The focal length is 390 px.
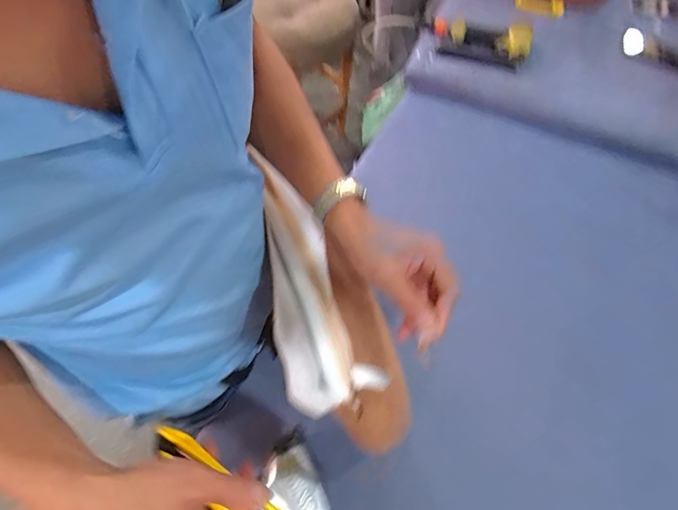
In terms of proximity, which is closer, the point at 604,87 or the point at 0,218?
the point at 0,218

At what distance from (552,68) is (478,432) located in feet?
2.72

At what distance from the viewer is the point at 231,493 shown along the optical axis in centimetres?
28.8

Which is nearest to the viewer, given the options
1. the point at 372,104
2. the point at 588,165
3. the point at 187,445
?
the point at 187,445

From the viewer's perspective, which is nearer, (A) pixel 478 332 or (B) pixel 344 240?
(B) pixel 344 240

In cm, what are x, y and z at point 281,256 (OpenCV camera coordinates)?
(-6.5, 0.2, 43.9)

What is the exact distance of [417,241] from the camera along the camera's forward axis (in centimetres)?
35.1

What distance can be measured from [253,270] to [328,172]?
12.1 cm

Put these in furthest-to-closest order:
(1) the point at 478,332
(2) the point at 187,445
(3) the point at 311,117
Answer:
(1) the point at 478,332 → (3) the point at 311,117 → (2) the point at 187,445

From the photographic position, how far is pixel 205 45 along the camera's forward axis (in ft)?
0.73

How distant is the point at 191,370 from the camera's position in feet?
1.27

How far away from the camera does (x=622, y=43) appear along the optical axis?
108.1cm

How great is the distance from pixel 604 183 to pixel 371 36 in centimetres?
93.4

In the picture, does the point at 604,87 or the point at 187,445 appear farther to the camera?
the point at 604,87

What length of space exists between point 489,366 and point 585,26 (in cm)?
90.7

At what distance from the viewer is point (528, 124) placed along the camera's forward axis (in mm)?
821

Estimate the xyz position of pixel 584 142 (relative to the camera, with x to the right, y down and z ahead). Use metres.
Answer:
(0.493, -0.226, 0.797)

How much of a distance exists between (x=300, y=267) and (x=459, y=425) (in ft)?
1.83

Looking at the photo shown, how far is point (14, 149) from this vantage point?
6.06 inches

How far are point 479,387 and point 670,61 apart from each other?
101.4cm

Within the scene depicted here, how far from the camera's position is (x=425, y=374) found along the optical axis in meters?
0.85

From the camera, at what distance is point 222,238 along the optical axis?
0.32m

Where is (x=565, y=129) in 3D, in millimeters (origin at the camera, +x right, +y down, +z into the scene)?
(479, -265, 836)
